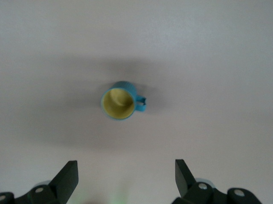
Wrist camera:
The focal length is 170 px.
Distance from the claw tips to the cup seen at [120, 100] is estimated at 327 mm.
